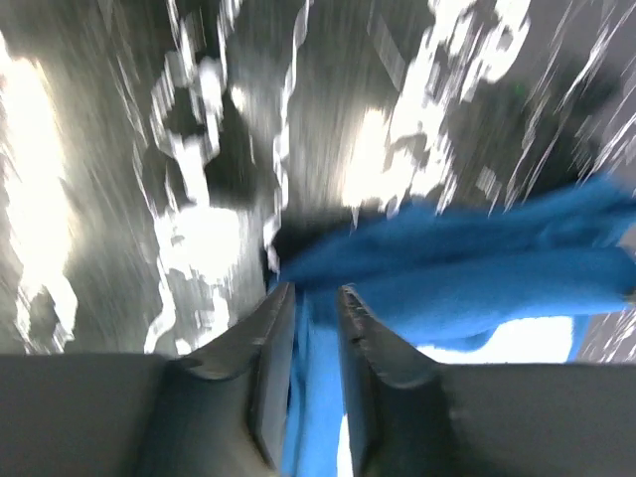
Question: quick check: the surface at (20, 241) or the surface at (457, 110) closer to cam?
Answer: The surface at (20, 241), by the look of it.

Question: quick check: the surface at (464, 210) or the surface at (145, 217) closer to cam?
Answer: The surface at (145, 217), by the look of it.

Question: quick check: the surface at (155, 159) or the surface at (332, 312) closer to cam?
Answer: The surface at (155, 159), by the look of it.

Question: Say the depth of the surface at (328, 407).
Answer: That's 8.6 in.

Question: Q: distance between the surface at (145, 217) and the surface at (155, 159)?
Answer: Around 1.0 in, point to point.

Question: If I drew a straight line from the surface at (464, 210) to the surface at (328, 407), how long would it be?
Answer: 5.4 in

